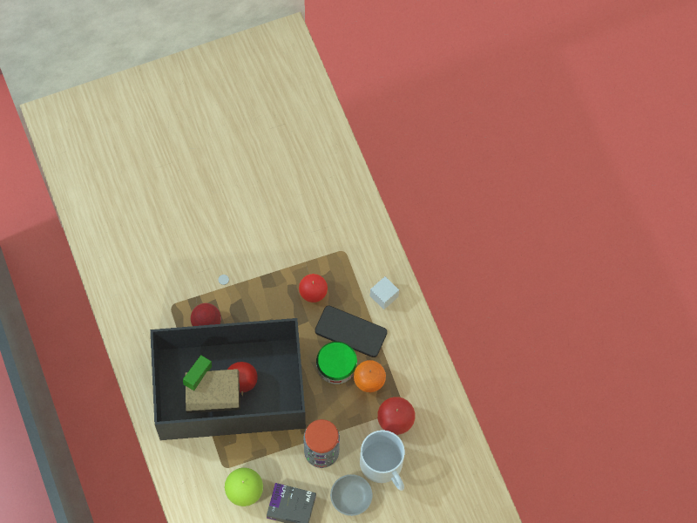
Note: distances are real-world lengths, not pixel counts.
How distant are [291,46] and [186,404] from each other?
0.892 meters

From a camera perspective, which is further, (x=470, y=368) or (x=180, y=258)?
(x=470, y=368)

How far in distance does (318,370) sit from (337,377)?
4.5 centimetres

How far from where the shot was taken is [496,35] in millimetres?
4492

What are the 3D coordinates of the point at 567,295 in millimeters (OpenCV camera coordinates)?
(568, 87, 4214)

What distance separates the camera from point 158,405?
328.9cm

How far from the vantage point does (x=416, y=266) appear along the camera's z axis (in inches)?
166.79

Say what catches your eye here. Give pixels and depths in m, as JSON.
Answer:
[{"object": "mug", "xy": [382, 458], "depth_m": 3.327}, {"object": "phone", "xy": [351, 331], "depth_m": 3.422}]

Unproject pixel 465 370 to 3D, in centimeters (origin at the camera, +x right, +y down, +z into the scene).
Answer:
(29.8, 27.6, 413.5)

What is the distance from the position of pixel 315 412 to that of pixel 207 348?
26.6 cm

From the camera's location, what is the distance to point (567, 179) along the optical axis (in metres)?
4.335

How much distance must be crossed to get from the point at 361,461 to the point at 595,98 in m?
1.567

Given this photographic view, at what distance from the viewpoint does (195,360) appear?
339.8cm

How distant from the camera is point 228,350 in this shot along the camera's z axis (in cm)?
340.7

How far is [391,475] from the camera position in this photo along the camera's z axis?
3.271m

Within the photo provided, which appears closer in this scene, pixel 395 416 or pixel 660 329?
pixel 395 416

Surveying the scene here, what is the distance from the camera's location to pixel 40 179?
4310 mm

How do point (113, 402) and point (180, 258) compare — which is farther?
point (113, 402)
